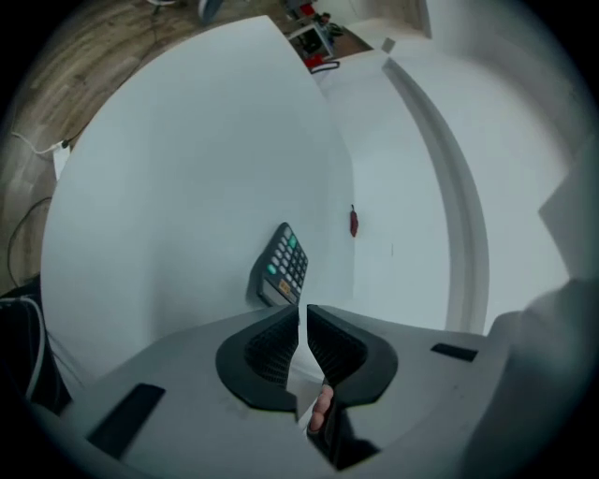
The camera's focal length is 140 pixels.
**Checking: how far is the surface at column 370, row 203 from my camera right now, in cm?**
approximately 74.2 cm

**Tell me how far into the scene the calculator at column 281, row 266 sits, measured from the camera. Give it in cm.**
approximately 20.5 cm

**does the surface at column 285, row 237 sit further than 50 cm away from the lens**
no

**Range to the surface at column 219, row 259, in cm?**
approximately 14.5 cm

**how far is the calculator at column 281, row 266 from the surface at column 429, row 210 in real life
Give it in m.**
approximately 0.780 m

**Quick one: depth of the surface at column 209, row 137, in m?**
approximately 0.128 m

